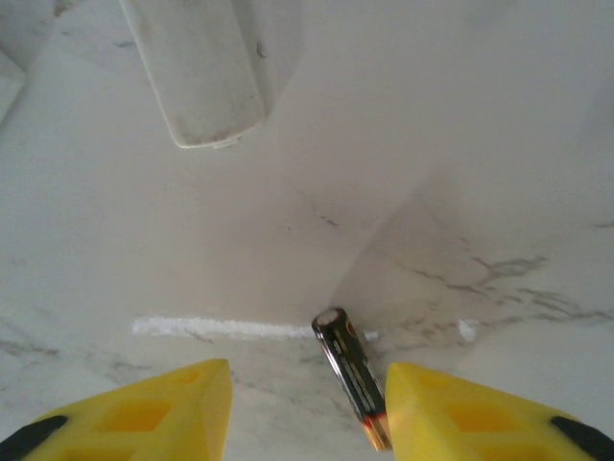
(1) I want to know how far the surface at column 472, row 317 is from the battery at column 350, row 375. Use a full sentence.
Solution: The vector from the surface at column 472, row 317 to the battery at column 350, row 375 has a length of 0.037 m.
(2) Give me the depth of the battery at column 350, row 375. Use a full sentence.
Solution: Along the camera's viewing axis, the battery at column 350, row 375 is 0.103 m out.
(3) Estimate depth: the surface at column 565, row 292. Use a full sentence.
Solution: The surface at column 565, row 292 has a depth from the camera of 0.098 m.
